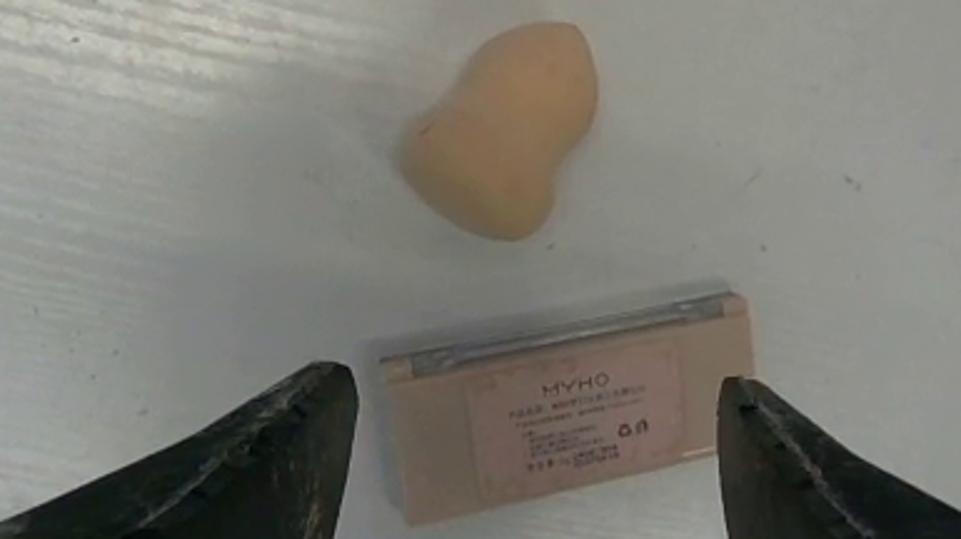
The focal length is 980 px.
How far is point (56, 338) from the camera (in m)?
0.236
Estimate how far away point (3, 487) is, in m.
0.239
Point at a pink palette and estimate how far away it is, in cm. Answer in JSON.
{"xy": [565, 405], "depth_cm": 26.8}
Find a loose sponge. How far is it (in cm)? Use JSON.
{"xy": [500, 131], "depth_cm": 23.0}
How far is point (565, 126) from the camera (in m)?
0.240
